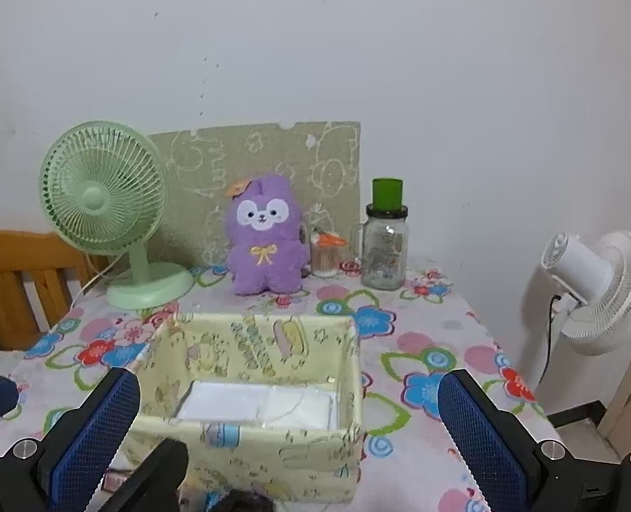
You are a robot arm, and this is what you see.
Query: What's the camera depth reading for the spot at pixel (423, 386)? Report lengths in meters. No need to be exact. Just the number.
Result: 0.39
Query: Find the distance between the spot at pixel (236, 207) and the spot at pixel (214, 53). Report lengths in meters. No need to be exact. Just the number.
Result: 0.30
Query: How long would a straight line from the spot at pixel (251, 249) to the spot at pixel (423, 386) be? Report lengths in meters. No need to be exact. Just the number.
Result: 0.35
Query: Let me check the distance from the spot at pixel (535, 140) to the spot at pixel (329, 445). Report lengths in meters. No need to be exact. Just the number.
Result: 0.76
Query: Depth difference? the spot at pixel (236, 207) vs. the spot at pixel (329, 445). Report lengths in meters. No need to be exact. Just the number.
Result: 0.42
